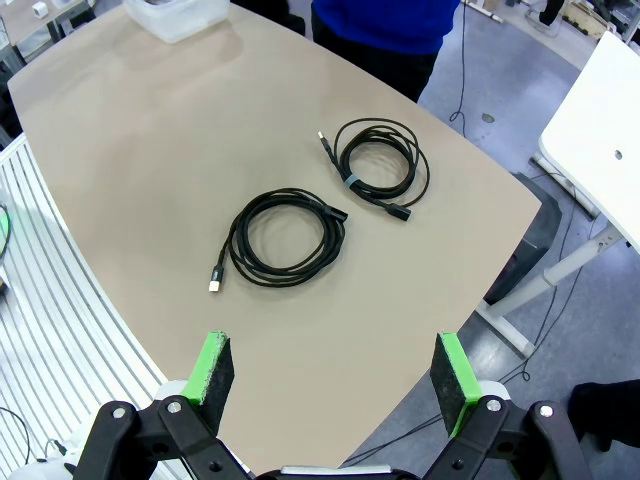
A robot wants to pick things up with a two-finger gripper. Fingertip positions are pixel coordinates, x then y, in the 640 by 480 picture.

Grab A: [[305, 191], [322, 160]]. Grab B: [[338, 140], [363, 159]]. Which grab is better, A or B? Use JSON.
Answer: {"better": "B", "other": "misses"}

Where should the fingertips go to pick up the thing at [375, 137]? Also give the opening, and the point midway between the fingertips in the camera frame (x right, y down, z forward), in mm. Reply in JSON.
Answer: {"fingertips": [[328, 168], [356, 158]], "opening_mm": 49, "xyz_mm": [32, -128, 542]}

